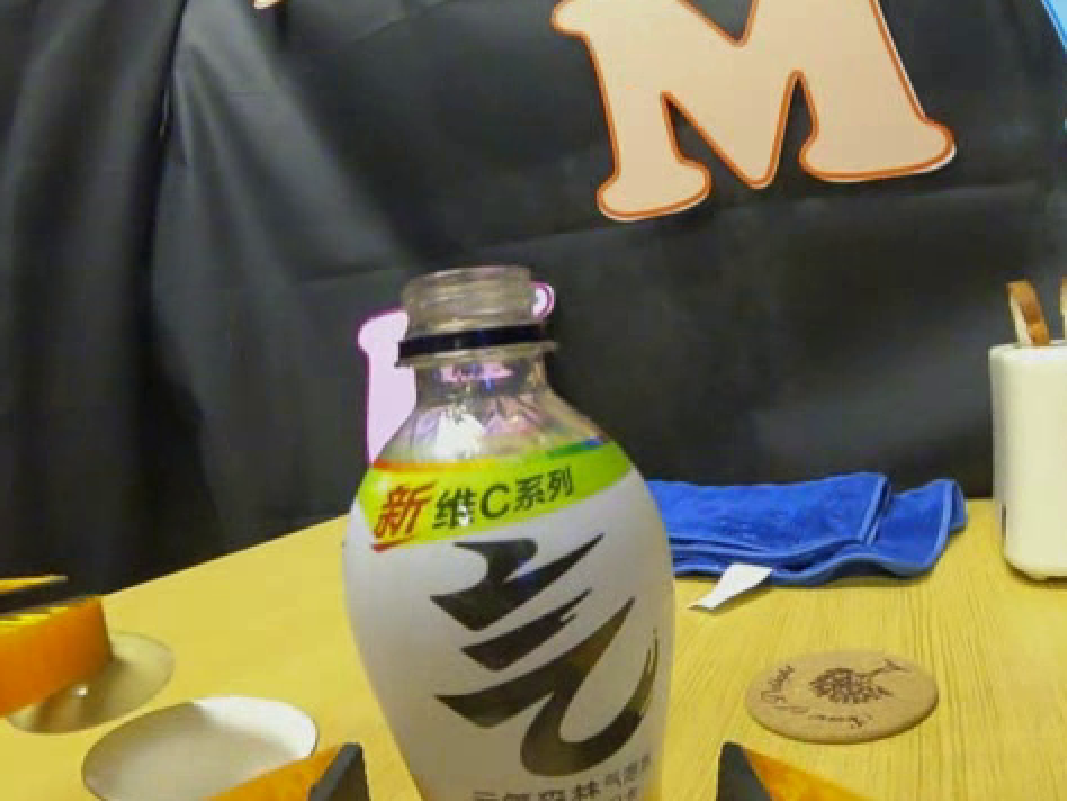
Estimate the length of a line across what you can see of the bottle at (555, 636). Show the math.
Real size ≈ 5.5 cm
Opposite edges: (359, 645), (669, 632)
Apparent size = √((669 - 359)² + (645 - 632)²) = 310 px
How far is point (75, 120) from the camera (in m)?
0.87
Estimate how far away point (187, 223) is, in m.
0.97
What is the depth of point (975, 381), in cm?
60.9
